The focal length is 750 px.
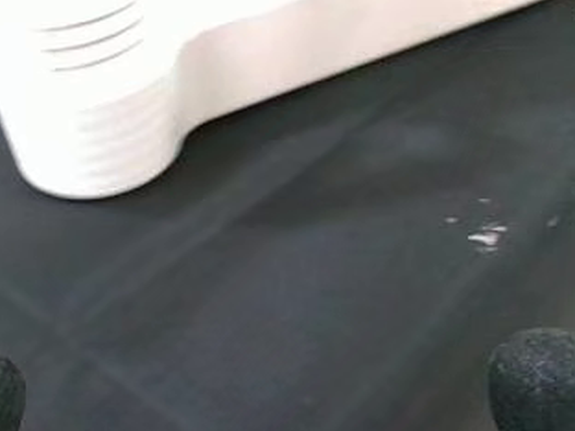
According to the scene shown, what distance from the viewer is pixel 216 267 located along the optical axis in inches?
8.21

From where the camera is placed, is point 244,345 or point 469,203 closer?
point 244,345

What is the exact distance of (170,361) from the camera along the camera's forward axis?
184 mm

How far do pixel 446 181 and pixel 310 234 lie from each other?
0.158 ft

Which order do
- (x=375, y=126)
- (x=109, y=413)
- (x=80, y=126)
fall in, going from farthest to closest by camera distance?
(x=375, y=126) → (x=80, y=126) → (x=109, y=413)

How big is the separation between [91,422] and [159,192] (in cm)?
8.3

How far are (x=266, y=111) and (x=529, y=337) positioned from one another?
178mm

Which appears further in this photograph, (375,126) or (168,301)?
(375,126)

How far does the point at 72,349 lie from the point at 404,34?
0.170 m

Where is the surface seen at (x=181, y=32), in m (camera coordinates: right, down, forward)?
(-0.033, -0.056, 0.234)

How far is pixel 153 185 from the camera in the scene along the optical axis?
0.771 ft

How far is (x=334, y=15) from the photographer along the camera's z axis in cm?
26.3

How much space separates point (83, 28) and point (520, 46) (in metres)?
0.170

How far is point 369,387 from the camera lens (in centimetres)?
18.0

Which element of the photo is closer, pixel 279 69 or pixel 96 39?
pixel 96 39

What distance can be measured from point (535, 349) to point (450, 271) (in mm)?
115

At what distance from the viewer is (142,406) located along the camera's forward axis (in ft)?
0.571

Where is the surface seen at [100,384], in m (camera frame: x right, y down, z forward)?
(-0.046, 0.041, 0.178)

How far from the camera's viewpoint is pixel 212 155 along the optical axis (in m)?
0.246

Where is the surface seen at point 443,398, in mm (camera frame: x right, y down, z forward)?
(37, 44, 181)

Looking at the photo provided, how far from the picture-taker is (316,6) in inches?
10.09

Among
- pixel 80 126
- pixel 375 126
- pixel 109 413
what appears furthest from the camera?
pixel 375 126

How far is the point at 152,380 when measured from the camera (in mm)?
180
